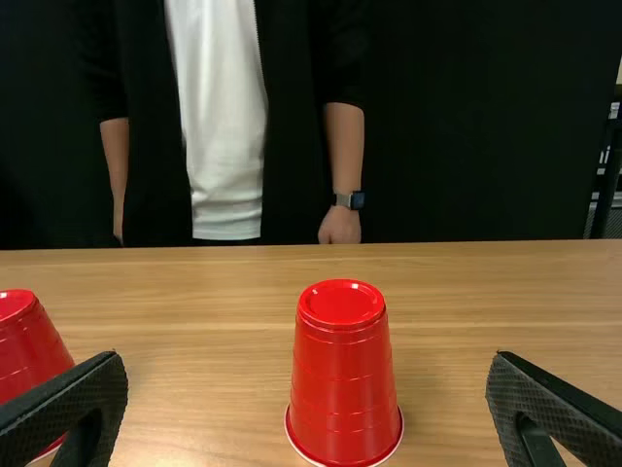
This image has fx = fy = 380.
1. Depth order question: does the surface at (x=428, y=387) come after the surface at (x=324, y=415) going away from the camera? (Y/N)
Y
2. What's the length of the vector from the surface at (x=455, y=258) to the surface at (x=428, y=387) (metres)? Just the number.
0.278
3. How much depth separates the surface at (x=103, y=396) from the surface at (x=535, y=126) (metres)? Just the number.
0.718
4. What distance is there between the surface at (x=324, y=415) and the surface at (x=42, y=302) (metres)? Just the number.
0.455
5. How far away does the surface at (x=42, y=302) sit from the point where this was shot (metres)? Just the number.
0.514
